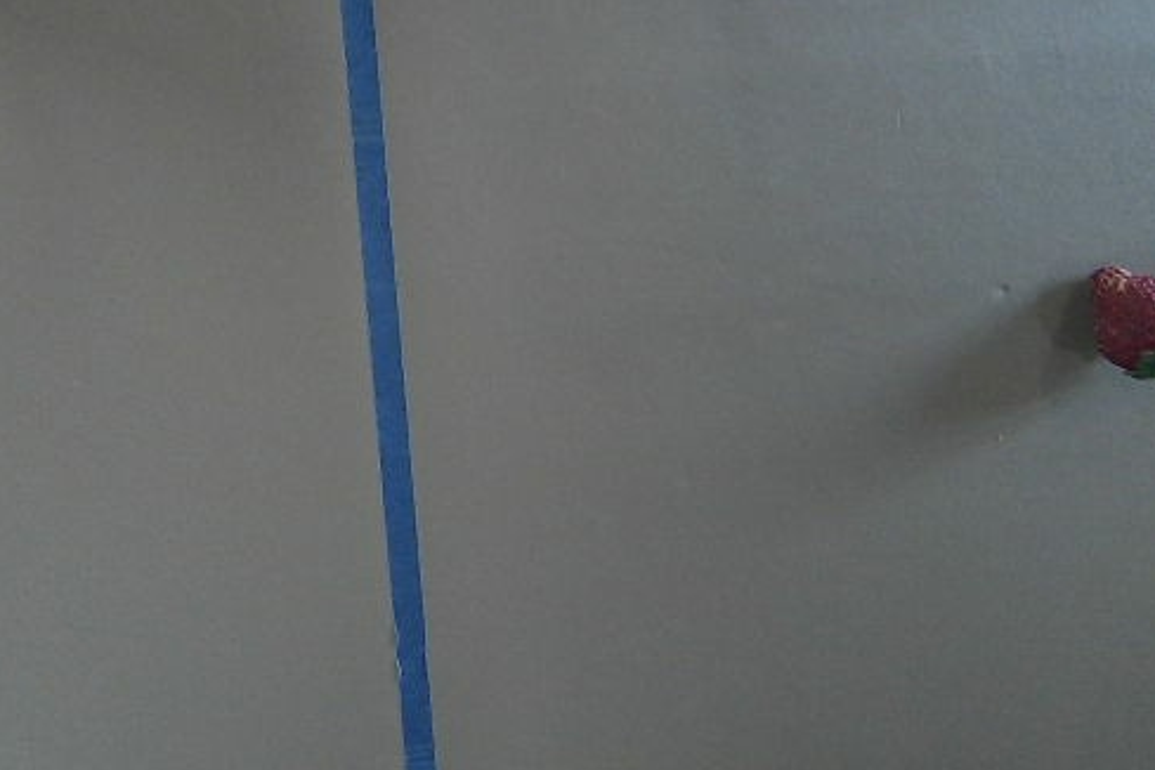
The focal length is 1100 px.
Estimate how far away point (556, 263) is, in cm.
35.1
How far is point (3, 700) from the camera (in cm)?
34.5
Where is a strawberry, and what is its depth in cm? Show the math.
Position in the image: (1149, 322)
Edges: (1150, 277), (1150, 376)
Size in the image = 376 - 277 = 99 px
Actual size ≈ 3.2 cm
Distance from the camera = focal length × actual size / size in the image = 1100 × 3.2 / 99 = 35.6 cm
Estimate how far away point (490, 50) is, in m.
0.344
